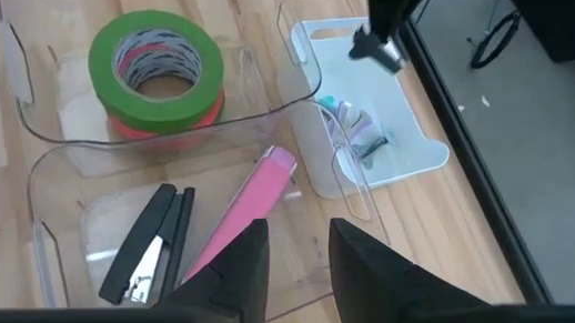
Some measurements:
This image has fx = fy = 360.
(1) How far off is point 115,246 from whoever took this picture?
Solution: 1.1 feet
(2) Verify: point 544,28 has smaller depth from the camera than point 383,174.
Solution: no
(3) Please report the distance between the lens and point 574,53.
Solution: 7.2 feet
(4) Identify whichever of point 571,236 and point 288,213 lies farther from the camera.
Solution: point 571,236
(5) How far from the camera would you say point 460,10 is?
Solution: 7.2 feet
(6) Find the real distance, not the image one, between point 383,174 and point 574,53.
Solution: 7.9 feet
